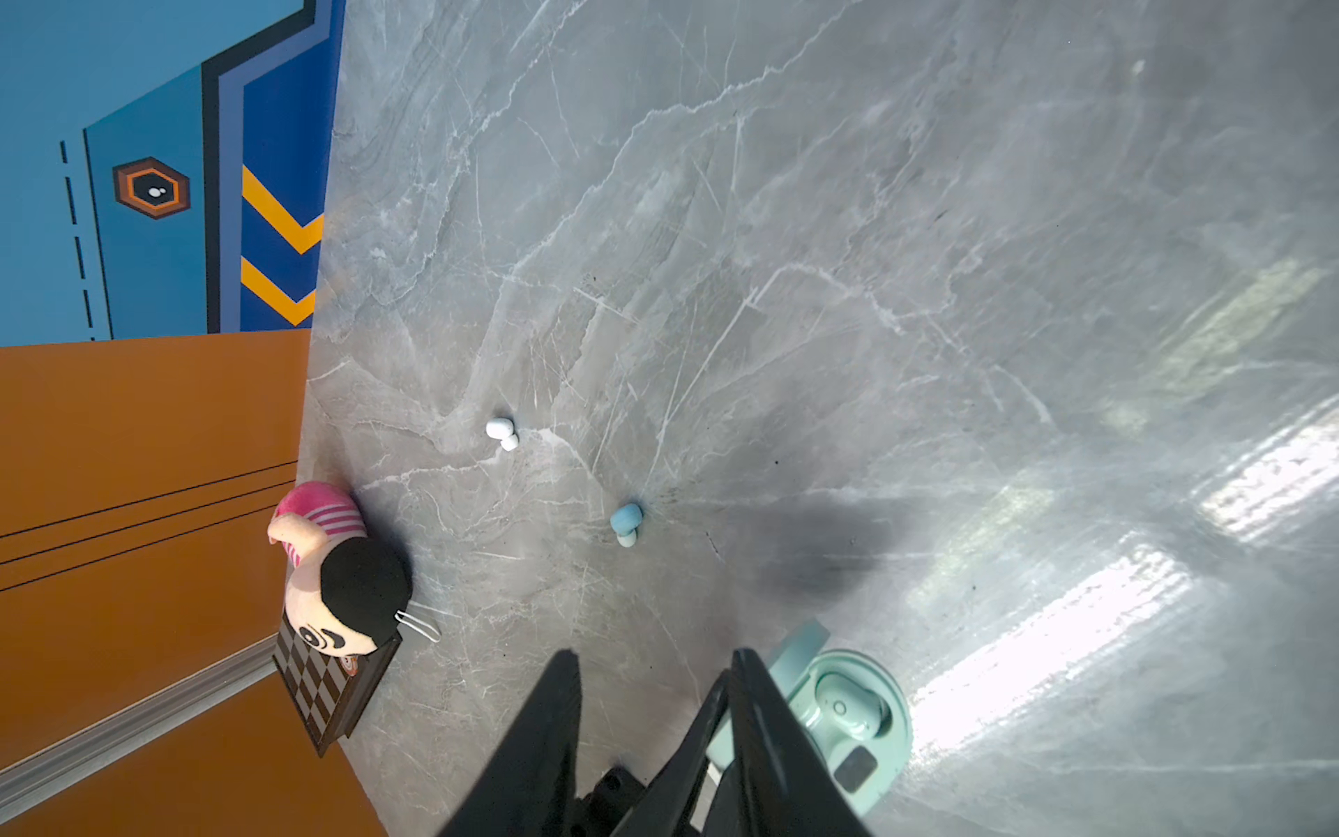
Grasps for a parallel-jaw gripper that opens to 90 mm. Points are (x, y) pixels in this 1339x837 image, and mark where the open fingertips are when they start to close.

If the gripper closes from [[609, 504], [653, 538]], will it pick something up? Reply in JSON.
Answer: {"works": true}

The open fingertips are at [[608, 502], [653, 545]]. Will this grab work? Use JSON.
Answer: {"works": true}

